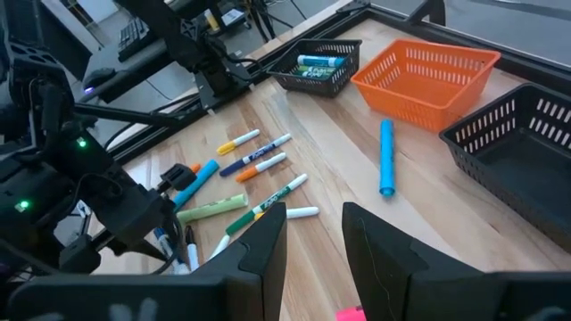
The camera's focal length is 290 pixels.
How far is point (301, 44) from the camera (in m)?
0.593
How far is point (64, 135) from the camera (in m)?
0.286
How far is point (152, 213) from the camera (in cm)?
32.5
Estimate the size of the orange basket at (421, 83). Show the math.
True size ≈ 16.5 cm
Edge pixels: (354, 75), (480, 93)
Size in the image = √((480 − 354)² + (93 − 75)²) = 127 px
